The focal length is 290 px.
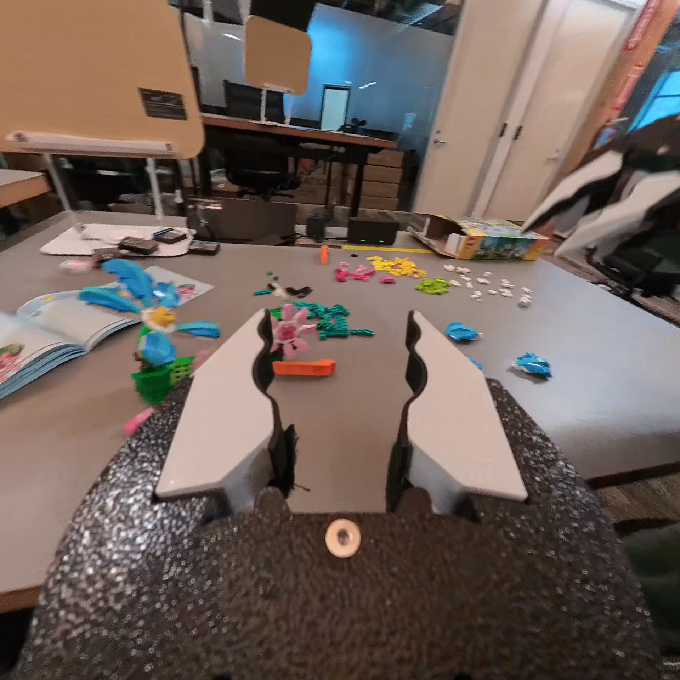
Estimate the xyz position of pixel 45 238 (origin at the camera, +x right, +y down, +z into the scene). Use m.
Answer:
(-0.546, -0.189, 0.530)

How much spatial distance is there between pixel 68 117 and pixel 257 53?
1299 mm

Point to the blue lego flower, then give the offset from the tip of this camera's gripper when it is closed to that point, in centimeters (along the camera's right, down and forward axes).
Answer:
[156, 323], offset (-15.8, 0.1, 9.3)

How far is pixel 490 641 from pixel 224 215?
799 mm

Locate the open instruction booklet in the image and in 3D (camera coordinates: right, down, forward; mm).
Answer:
(55,331), at (-324, -10, 324)

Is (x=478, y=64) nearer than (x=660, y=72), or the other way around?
(x=478, y=64)

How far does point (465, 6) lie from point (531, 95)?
1.343m

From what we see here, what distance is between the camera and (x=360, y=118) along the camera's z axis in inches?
136.55

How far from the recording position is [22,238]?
518mm

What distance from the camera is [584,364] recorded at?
41.3 centimetres

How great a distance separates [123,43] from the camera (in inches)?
17.80

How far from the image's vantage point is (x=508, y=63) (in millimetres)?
3415

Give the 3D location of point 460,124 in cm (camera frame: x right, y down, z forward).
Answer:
(156.0, -280.1, 370.2)

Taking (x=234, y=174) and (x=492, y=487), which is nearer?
(x=492, y=487)

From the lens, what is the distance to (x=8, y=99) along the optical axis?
1.283 feet

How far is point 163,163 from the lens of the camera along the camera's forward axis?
2171 millimetres

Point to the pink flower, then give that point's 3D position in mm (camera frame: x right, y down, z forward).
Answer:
(289,333), at (-53, -7, 298)

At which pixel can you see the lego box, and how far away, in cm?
(489, 241), 71.3 cm

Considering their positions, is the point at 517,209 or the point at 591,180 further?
the point at 517,209

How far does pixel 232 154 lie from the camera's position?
84.63 inches

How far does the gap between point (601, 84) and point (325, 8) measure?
3.721m
